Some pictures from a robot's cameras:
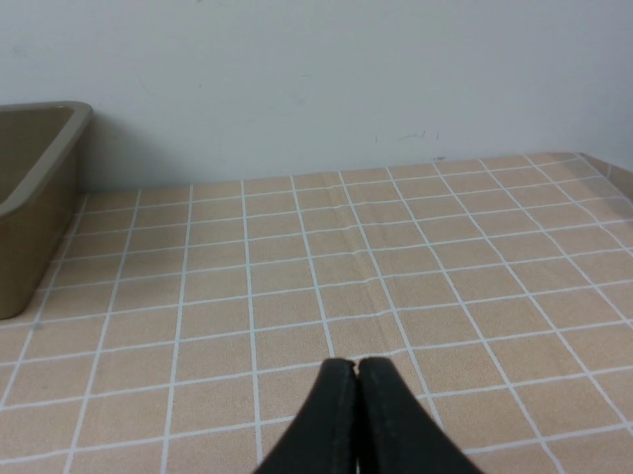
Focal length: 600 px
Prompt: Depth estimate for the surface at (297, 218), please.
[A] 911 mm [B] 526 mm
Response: B

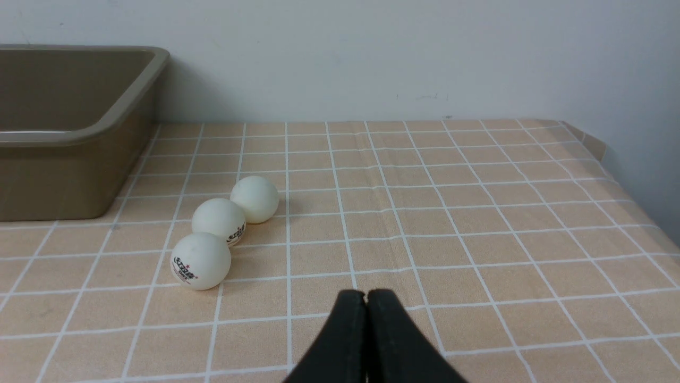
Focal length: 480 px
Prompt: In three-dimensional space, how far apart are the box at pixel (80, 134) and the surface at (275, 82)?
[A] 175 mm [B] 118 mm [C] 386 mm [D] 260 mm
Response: D

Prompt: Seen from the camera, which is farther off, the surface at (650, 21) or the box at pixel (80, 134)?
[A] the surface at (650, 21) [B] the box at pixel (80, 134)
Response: A

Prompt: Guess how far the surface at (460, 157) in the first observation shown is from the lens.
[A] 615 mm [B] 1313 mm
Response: A

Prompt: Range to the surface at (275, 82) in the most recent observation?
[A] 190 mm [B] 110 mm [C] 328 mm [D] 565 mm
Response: D

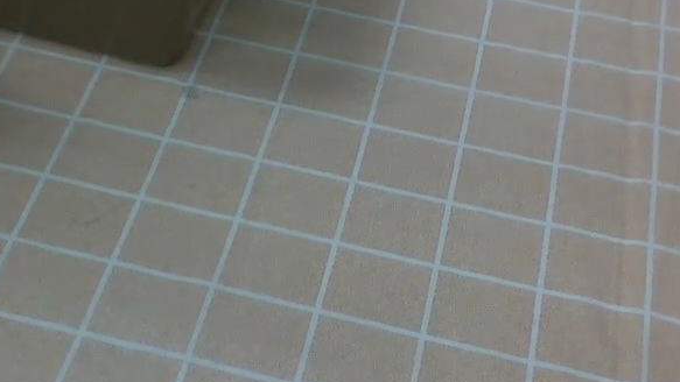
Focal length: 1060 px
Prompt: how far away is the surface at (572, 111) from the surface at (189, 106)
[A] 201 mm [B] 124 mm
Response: A

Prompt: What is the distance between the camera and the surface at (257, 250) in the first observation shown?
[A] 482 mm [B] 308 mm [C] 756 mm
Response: A

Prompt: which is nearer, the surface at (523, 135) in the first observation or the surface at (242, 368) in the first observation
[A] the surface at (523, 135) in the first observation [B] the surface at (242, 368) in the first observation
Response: B

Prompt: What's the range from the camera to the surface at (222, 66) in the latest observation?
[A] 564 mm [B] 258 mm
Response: A

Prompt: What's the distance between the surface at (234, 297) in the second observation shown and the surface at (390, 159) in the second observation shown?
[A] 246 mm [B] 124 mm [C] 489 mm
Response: A

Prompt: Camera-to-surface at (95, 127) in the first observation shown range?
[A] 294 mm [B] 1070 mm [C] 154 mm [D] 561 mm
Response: D

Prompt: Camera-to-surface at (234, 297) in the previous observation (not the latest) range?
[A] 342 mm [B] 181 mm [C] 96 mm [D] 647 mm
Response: A

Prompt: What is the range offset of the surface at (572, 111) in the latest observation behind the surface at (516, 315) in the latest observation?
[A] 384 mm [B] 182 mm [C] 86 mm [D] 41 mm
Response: C

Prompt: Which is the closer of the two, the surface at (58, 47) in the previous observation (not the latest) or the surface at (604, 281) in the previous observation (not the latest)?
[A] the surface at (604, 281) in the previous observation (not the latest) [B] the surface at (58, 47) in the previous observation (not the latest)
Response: A

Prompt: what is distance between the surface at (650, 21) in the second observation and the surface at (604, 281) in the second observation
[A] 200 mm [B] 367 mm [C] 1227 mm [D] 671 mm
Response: B

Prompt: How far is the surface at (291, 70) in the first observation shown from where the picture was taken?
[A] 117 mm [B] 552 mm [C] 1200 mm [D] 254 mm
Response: B

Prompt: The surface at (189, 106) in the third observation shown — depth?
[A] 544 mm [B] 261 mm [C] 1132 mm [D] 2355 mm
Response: A

